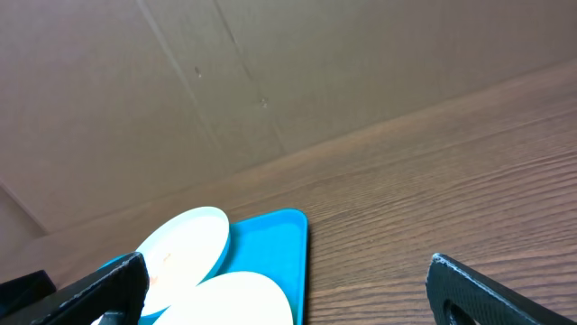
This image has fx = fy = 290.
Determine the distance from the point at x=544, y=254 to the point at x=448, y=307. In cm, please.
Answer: 23.4 centimetres.
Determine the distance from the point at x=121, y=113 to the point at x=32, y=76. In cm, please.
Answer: 20.7 centimetres.
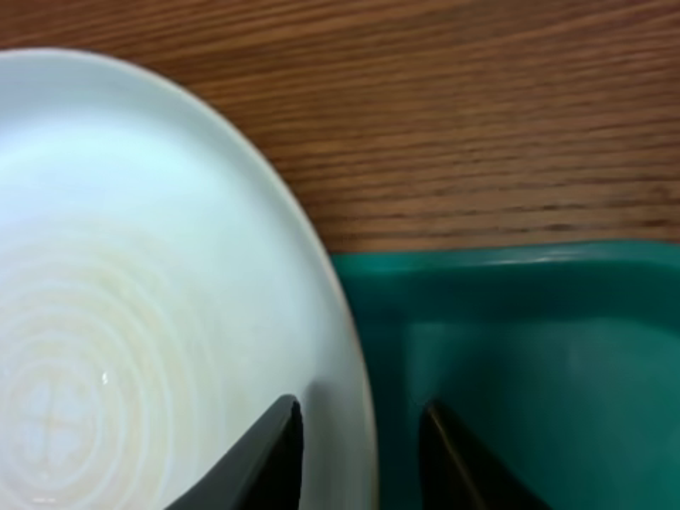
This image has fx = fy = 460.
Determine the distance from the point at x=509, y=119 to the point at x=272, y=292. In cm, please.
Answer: 8.0 centimetres.
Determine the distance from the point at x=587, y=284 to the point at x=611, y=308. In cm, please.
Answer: 0.9 centimetres.
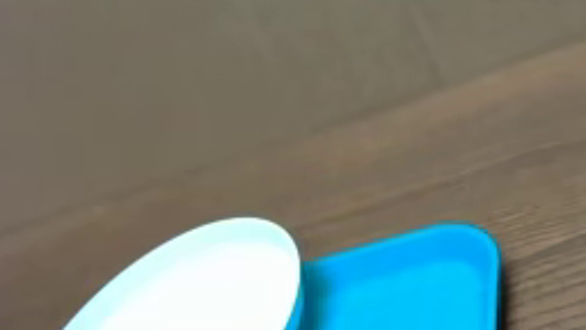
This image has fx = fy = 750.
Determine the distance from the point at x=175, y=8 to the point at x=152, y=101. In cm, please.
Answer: 10.4 centimetres.
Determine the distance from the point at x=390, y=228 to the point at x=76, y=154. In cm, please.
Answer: 41.9 centimetres.
